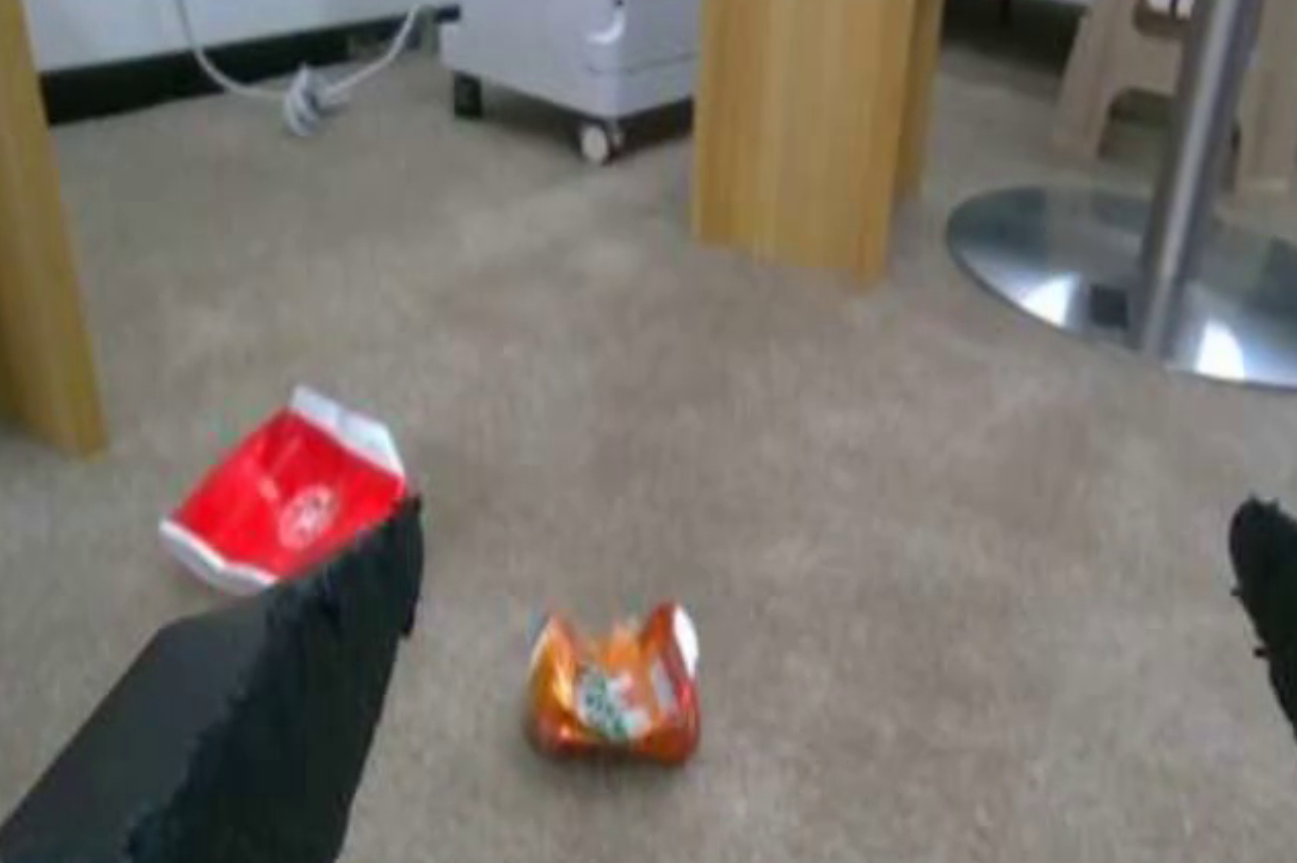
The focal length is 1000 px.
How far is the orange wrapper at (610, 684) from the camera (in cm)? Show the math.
Physical span: about 8.9 cm
Edges: (527, 684), (697, 684)
Apparent span = 697 - 527 = 170 px
Depth = focal length * physical span / apparent span = 1000 * 8.9 / 170 = 52.4 cm
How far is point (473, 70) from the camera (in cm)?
141.8
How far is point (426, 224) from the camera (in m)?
1.130
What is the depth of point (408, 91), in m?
1.544
